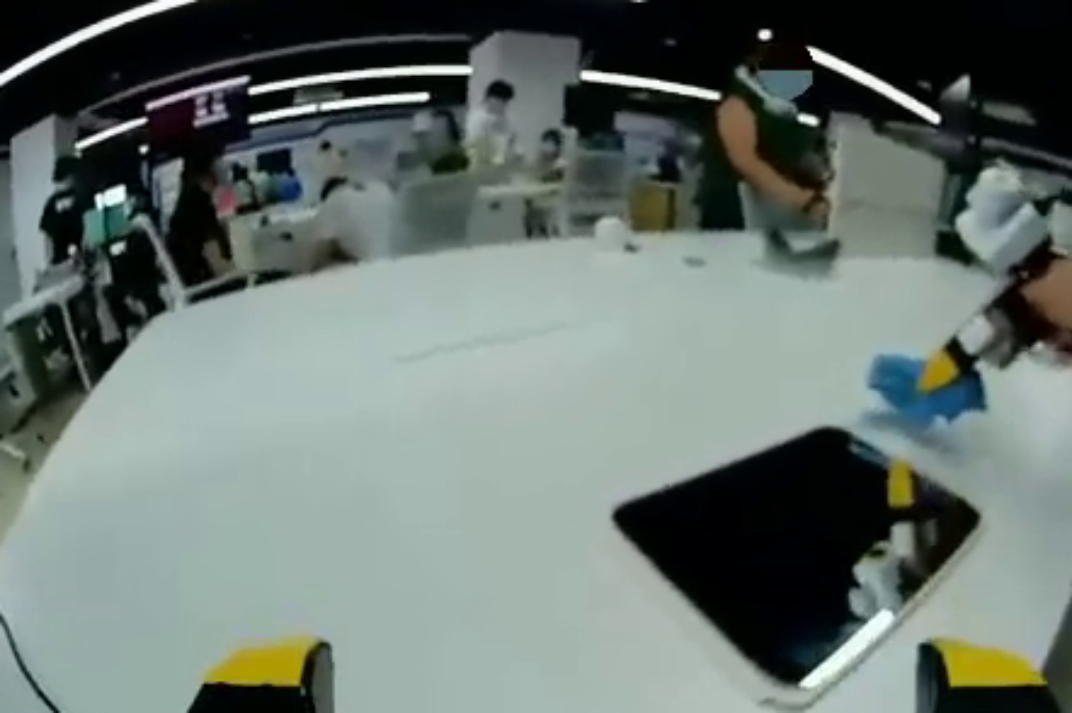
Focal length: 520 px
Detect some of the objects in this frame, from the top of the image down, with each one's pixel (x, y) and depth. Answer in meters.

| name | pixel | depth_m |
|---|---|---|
| black monitor | [590, 110] | 3.807 |
| black monitor | [277, 161] | 4.129 |
| white mesh chair | [597, 183] | 3.006 |
| white mesh chair | [886, 192] | 1.252 |
| white mesh chair | [432, 214] | 1.880 |
| blue cloth | [896, 379] | 0.405 |
| black tablet | [774, 546] | 0.285 |

